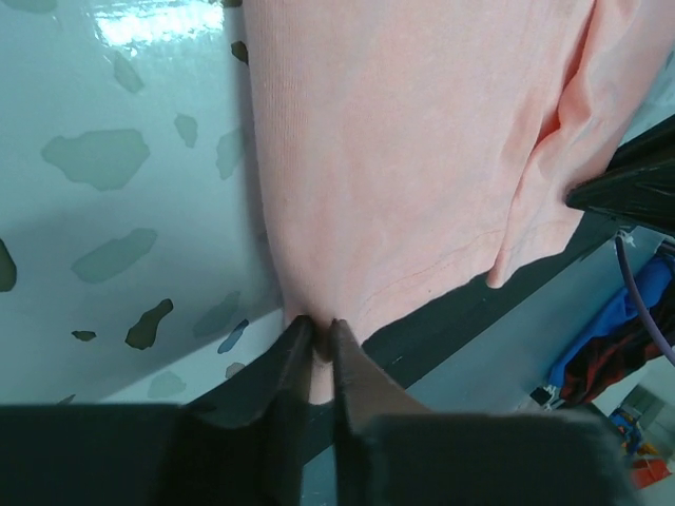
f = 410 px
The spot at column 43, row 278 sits 3.8 inches from the camera.
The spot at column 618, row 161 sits 9.6 inches from the camera.
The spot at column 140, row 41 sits 3.2 inches from the camera.
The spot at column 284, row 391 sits 3.4 inches from the camera.
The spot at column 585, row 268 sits 16.6 inches from the camera.
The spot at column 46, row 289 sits 3.8 inches from the camera.
